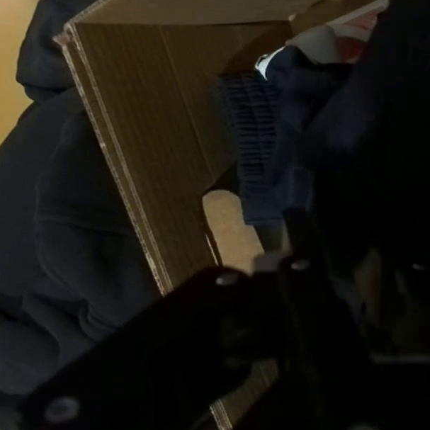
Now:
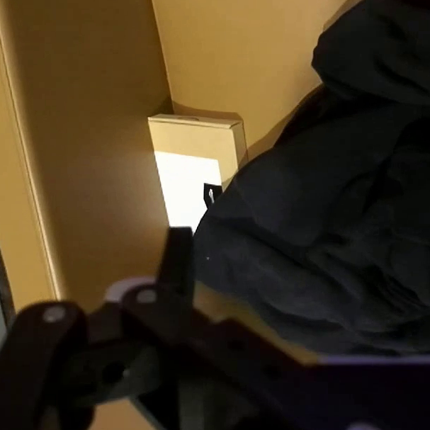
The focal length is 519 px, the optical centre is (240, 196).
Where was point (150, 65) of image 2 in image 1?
out of view
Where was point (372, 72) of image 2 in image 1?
[43, 58]
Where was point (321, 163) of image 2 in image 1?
[13, 179]
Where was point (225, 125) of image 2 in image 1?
out of view
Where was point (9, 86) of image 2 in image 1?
out of view
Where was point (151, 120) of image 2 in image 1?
out of view
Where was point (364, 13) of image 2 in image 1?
[40, 5]
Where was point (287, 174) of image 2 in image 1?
out of view
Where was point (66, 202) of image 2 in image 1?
out of view
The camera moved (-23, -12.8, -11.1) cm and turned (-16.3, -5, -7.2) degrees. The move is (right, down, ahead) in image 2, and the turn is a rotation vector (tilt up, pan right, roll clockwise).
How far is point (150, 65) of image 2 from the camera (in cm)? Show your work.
Match in image 1: out of view, so can't triangulate
Depth ≈ 75.3 cm
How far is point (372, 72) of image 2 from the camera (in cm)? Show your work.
Match in image 1: (43, 58)
Lens distortion: small
Corrected for the turn = (43, 58) rotated by (16.3, 5, 7.2) degrees = (101, -136)
Parallax in x = 101 - 372 = -271 px
Pixels from centre = 101 - 240 = -139 px
Depth = (focal length × move right - pixels from centre × move ahead) / parallax = (519 × (-23) - (-139) × (-11.1)) / (-271) = (-11937 - 1542.9) / (-271) = -13479.9 / (-271) = 49.7 cm
